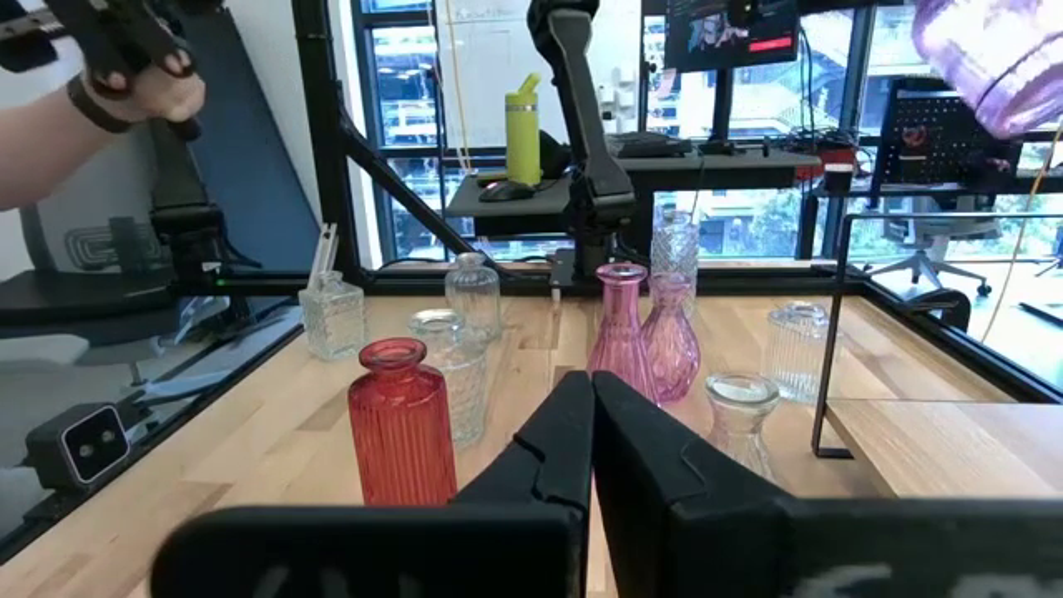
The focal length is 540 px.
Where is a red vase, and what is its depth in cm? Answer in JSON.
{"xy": [396, 397], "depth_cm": 27.4}
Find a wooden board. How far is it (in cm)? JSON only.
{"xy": [263, 450], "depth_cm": 42.8}
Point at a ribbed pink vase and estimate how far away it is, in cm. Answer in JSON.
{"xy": [618, 356], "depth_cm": 38.3}
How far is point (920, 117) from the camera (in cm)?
219.3
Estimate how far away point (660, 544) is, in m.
0.062
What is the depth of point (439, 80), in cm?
330.7
